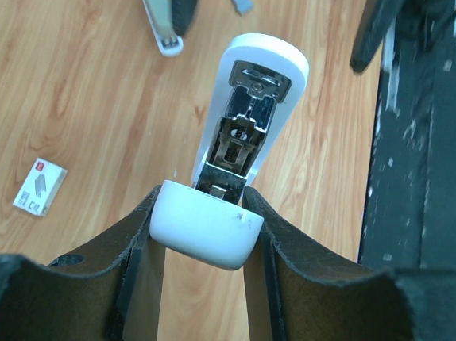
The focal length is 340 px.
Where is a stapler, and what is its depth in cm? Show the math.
Location: (203, 226)
Edges: (191, 256), (278, 39)
Apparent size = √((278 − 191)² + (256 − 39)²) = 234 px
Actual size ≈ 7.5 cm
Depth = focal length × actual size / apparent size = 340 × 7.5 / 234 = 10.9 cm
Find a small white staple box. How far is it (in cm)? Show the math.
Location: (42, 182)
Edges: (27, 211), (52, 163)
Apparent size = √((52 − 27)² + (211 − 163)²) = 54 px
Actual size ≈ 5.4 cm
Depth = focal length × actual size / apparent size = 340 × 5.4 / 54 = 34.0 cm
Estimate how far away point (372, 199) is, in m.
0.380
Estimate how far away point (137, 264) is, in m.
0.075
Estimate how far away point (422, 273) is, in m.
0.033
